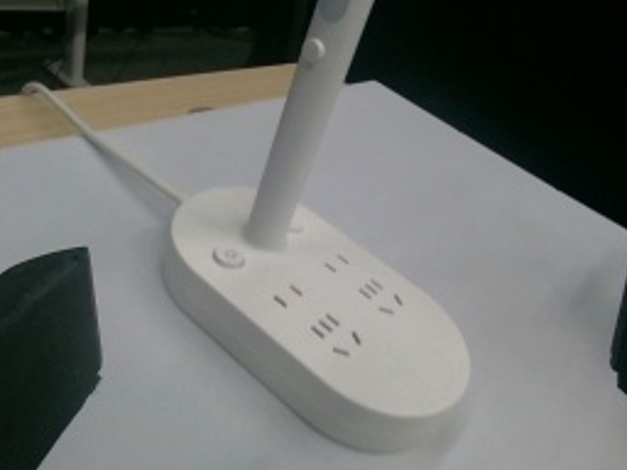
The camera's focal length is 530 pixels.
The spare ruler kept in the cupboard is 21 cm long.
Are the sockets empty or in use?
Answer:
Empty
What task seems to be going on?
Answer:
Reaching toward a lamp-like device with sockets
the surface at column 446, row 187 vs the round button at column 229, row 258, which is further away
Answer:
surface at column 446, row 187
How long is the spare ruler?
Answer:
The spare ruler is 21 cm long.
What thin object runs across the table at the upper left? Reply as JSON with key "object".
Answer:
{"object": "white cord"}
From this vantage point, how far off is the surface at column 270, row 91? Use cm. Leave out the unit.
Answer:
58.9
